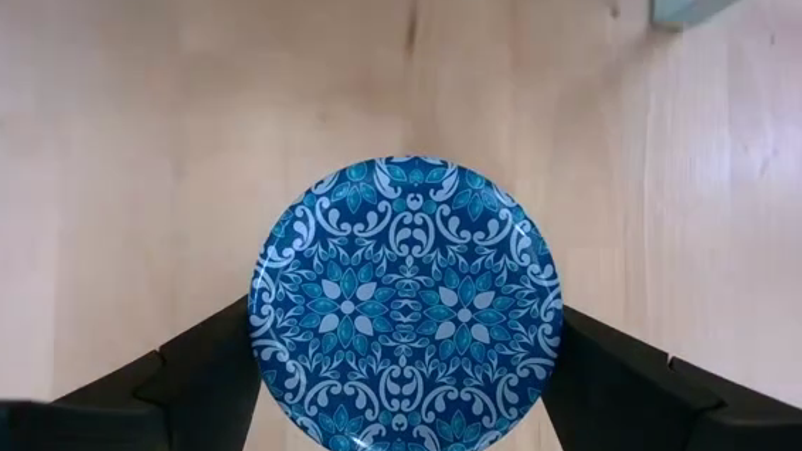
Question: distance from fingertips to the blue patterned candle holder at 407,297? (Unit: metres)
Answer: I estimate 0.023 metres.

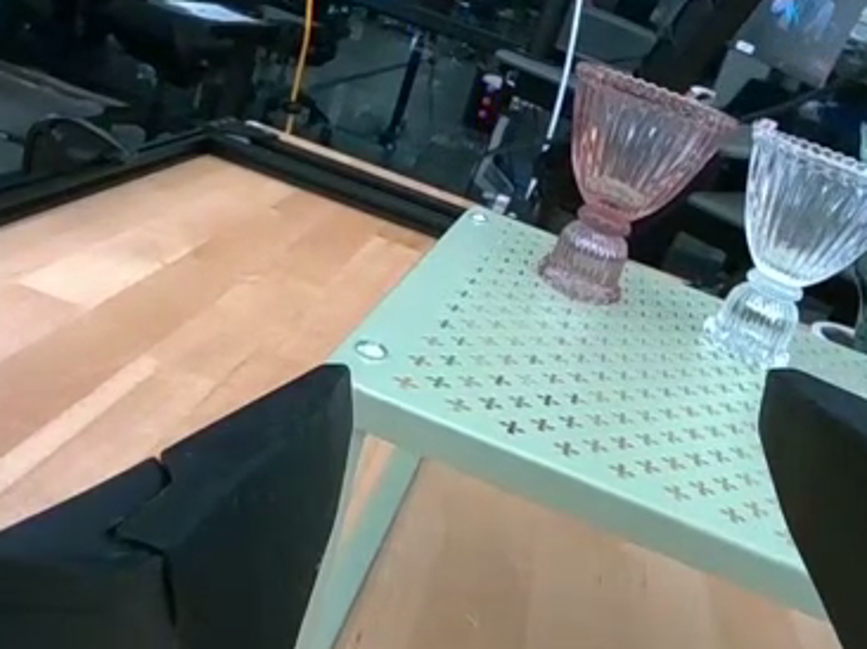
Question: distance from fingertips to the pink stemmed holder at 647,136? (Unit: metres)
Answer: I estimate 0.202 metres.

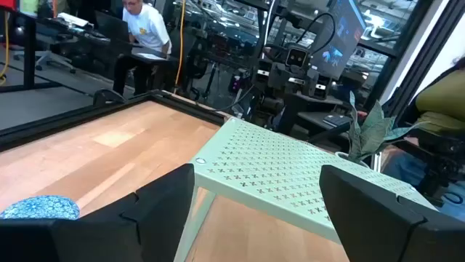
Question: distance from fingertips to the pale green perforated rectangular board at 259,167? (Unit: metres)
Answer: I estimate 0.147 metres.

